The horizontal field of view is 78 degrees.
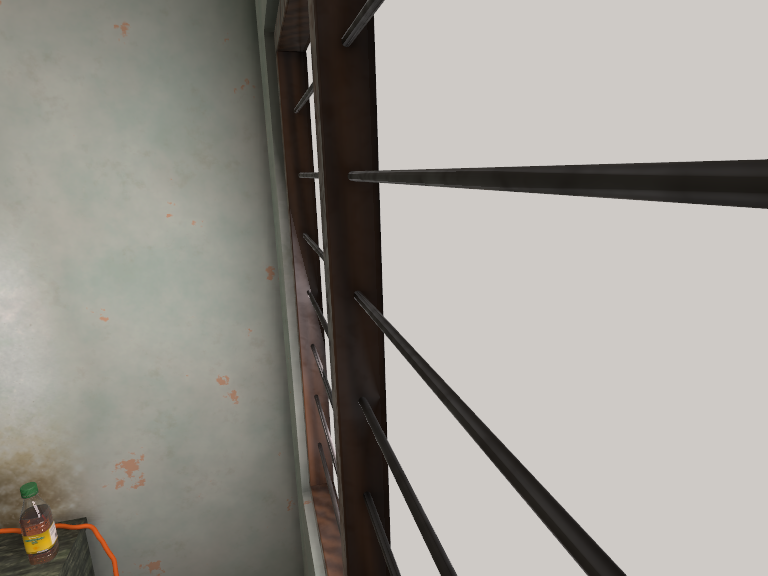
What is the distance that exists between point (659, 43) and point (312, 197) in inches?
36.13

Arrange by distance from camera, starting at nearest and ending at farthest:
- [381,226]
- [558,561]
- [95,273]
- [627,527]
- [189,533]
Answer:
[627,527] < [558,561] < [381,226] < [95,273] < [189,533]

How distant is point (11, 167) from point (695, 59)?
148.6cm

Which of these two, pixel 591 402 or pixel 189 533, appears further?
pixel 189 533

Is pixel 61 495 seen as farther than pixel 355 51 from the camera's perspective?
Yes

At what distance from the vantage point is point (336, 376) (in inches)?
21.62

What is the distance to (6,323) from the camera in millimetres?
1266

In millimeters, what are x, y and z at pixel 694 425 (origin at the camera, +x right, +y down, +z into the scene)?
(106, 47, 161)

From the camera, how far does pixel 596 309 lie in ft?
0.67

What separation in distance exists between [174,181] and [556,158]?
128.0 centimetres

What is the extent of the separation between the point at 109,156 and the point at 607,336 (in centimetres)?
137.2

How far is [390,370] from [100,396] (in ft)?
3.88

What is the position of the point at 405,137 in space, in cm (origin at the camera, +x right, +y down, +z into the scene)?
(1.9, -13.6, 42.7)

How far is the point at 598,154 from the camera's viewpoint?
19.3 centimetres

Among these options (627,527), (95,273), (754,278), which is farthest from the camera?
(95,273)

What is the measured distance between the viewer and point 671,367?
16.8 cm

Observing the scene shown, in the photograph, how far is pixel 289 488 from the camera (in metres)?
1.60

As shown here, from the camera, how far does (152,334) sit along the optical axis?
4.498 feet

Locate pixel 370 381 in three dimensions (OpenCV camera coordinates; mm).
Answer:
(-16, 111, 561)

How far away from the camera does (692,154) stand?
0.500ft

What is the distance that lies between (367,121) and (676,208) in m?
0.38

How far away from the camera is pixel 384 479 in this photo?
597 millimetres

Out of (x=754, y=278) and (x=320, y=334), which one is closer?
(x=754, y=278)
